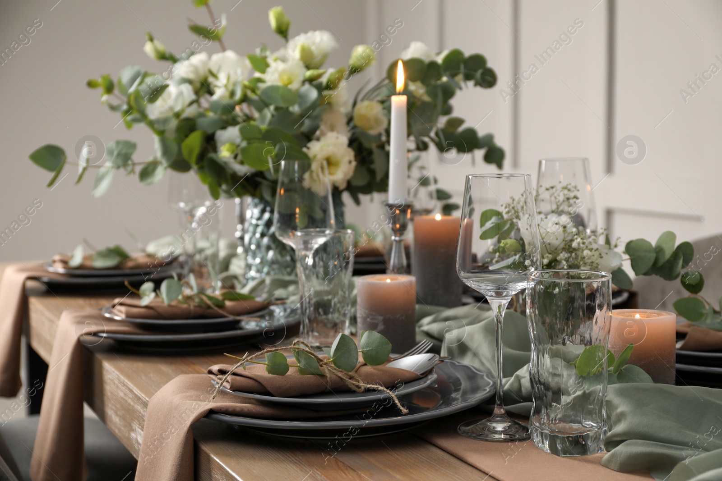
Camera distance of the brown linen napkin at (x=180, y=310)?
Roughly 1.255 metres
Camera distance of the white lit candle at (x=399, y=144)?
Roughly 1.224 metres
Camera distance of the water glass at (x=568, y=359)?
Roughly 0.865 metres
Camera distance of the wine glass at (x=497, y=267)?
Roughly 0.934 metres
